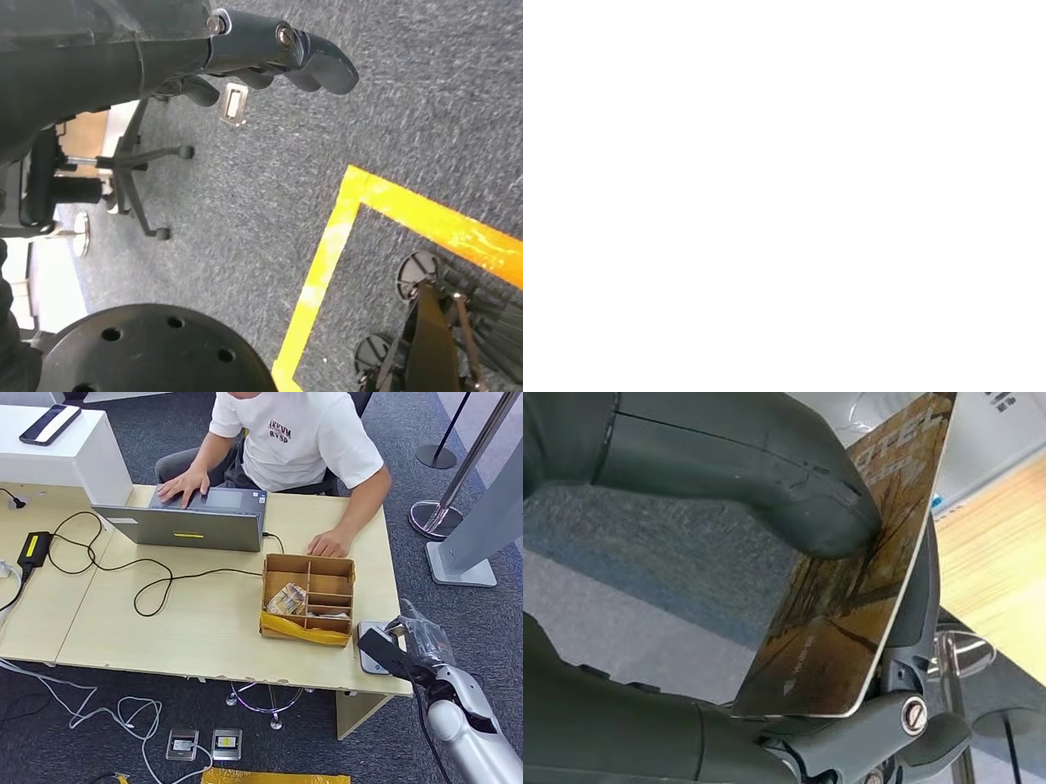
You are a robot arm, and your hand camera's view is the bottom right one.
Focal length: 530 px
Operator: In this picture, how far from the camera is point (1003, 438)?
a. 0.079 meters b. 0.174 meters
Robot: b
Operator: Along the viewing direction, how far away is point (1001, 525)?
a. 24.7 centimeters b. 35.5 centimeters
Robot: a
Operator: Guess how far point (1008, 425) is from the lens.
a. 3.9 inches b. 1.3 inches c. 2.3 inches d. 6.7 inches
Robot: d
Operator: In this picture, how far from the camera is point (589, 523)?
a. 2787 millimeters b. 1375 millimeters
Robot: b
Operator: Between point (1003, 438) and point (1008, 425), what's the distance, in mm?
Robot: 5 millimeters
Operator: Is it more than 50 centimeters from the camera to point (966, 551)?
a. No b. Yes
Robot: a
